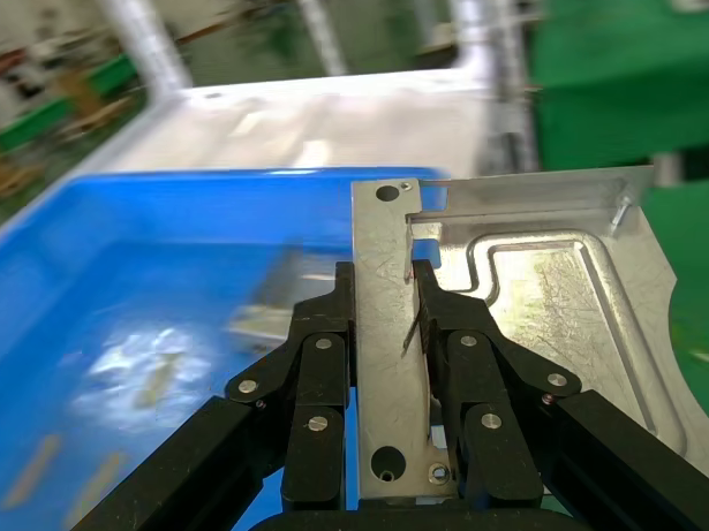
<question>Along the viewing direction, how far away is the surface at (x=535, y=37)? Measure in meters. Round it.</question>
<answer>1.6 metres</answer>
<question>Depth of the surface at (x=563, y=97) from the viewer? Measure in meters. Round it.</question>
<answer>1.3 metres</answer>
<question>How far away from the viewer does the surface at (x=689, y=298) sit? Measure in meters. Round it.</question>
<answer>0.6 metres</answer>
